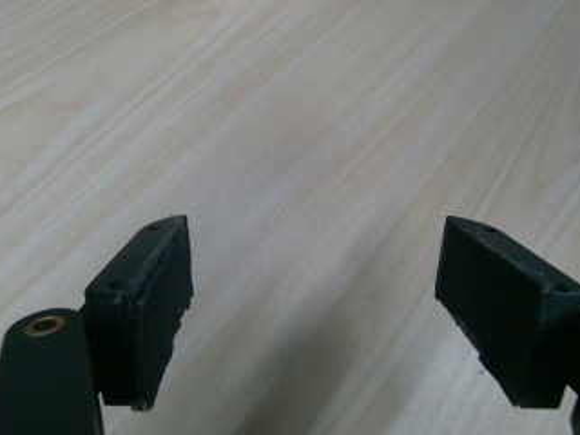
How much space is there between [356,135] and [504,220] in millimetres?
68

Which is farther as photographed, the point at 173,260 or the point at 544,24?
the point at 544,24

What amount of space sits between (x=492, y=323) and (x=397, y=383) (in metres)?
0.059

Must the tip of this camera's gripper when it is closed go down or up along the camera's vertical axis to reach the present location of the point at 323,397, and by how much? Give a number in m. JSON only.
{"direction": "down", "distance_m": 0.051}

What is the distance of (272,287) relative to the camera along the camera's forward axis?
14.0 centimetres

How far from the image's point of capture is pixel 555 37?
7.86 inches

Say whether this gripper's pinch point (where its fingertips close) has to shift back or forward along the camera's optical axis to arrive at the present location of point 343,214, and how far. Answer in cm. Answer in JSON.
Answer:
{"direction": "forward", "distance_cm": 4.0}

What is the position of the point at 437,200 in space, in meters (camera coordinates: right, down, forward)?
(0.059, -0.007, 0.159)

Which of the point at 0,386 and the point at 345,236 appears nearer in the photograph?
the point at 0,386

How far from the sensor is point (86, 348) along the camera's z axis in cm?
6.0

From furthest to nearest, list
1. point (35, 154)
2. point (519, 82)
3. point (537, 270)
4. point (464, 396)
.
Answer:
point (519, 82)
point (35, 154)
point (464, 396)
point (537, 270)

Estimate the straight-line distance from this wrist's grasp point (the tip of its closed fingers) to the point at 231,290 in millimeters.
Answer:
42

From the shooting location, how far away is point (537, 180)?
165 mm

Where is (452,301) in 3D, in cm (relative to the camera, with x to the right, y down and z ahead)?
(4.0, 2.1, 9.7)

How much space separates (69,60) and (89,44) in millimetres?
12

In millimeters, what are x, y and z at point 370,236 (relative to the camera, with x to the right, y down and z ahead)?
(31, 7, 150)

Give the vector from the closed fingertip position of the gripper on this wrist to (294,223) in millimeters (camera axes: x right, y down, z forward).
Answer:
(-5, -5, 37)

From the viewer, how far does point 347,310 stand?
0.455 feet

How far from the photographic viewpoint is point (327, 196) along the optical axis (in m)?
0.156

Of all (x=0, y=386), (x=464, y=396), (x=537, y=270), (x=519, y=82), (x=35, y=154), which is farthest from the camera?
(x=519, y=82)

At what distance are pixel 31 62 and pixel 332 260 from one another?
0.158m

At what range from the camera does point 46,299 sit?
5.22 inches

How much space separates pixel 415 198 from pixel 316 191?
0.131 feet

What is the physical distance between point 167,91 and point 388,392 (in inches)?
5.81

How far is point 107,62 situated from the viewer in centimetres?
17.5

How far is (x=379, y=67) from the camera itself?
184mm
